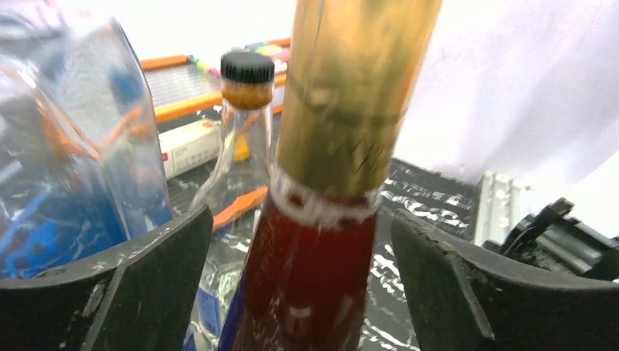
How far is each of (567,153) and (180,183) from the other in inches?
23.87

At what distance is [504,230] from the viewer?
47.0 centimetres

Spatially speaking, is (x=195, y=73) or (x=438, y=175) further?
(x=438, y=175)

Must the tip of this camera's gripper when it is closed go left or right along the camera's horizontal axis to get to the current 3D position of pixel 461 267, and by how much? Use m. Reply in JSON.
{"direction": "right", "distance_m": 0.045}

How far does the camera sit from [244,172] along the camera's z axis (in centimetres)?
19.8

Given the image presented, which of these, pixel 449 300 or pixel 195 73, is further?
pixel 195 73

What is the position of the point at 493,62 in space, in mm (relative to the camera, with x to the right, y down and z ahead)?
(298, -182, 489)

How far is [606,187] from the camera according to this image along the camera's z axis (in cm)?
25.0

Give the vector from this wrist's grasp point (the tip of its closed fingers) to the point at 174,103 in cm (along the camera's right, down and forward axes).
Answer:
(-13.0, -9.5, 17.3)

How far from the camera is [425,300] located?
4.31 inches

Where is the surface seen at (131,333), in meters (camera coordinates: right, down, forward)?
(-0.048, 0.043, 0.086)

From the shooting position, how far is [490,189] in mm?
552

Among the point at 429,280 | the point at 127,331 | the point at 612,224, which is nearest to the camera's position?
the point at 127,331

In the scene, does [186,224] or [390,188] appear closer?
[186,224]

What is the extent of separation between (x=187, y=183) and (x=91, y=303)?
40.5cm

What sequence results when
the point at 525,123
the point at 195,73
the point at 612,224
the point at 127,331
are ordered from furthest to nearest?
1. the point at 525,123
2. the point at 195,73
3. the point at 612,224
4. the point at 127,331

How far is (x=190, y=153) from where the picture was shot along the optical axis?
0.448m

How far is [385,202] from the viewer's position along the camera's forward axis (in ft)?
1.597

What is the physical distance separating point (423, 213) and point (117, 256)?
0.454 meters

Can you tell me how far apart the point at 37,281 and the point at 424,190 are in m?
0.526

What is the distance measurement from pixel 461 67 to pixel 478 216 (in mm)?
241

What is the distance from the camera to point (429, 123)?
1.911 feet

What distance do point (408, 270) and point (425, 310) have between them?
0.021m

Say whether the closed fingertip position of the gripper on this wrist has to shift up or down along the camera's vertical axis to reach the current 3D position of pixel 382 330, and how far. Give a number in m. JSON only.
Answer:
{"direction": "down", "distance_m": 0.138}

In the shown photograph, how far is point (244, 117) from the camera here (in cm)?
17.5

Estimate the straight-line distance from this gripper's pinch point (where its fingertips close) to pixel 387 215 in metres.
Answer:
0.339

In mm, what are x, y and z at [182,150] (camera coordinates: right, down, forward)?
(-166, -39, 430)
